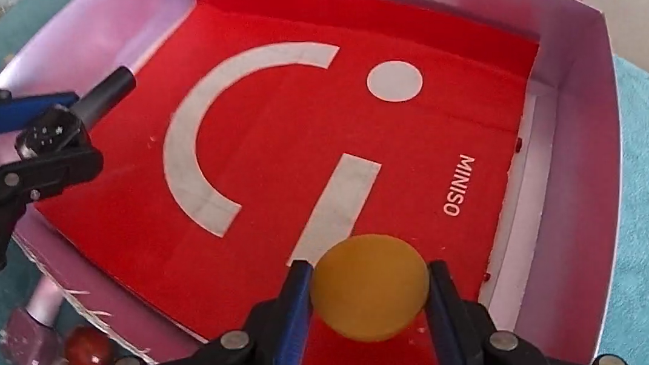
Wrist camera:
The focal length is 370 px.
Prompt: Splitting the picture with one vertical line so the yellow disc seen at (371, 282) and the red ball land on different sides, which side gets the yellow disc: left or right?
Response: right

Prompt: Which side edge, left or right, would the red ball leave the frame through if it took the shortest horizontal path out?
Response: left

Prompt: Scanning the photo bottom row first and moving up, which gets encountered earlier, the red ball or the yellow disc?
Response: the red ball

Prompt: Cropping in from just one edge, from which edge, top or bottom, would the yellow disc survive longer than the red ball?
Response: bottom

